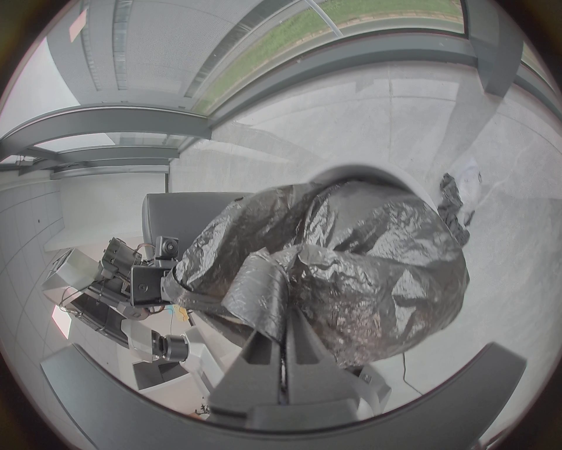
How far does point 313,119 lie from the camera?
417 millimetres

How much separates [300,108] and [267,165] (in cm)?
25.1

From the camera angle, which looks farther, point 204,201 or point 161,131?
point 161,131

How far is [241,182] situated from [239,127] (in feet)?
0.985

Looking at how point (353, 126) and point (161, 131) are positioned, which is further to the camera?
point (161, 131)

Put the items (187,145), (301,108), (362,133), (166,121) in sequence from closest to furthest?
(362,133), (301,108), (166,121), (187,145)

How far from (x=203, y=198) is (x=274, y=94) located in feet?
1.680

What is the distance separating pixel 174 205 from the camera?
1.059 feet

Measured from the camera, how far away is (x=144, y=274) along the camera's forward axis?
0.447ft

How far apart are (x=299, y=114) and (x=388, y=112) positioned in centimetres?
28.6

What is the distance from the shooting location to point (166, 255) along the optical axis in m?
0.172

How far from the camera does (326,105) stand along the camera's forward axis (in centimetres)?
37.7

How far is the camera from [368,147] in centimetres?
32.6

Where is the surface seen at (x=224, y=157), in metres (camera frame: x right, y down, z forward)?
(-0.340, -0.418, 0.847)

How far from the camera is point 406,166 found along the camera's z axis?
27.5 centimetres

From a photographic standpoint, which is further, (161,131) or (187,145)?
(187,145)

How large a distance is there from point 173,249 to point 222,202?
10.49 inches

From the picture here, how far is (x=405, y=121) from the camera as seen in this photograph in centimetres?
24.6

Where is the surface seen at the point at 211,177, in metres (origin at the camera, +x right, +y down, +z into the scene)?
(-0.498, -0.347, 1.018)

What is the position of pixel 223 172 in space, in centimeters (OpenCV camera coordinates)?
(-34.8, -32.6, 87.1)

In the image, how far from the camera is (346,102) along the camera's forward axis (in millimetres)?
332

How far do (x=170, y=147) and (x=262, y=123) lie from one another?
2075 millimetres

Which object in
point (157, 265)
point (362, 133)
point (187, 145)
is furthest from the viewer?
point (187, 145)
